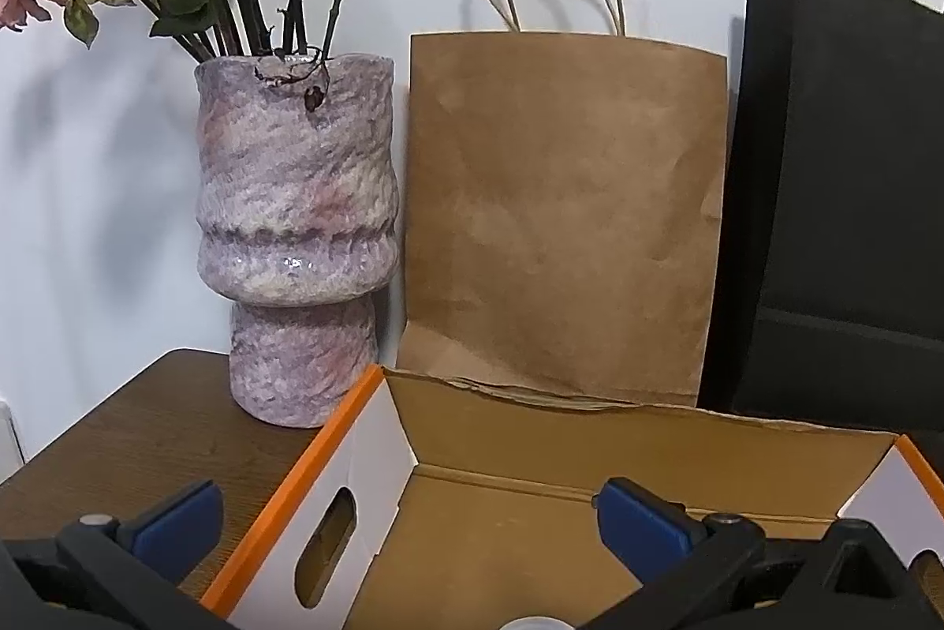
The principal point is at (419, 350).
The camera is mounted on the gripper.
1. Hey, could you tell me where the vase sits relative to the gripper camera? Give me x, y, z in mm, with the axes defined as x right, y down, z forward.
(-62, -85, 313)
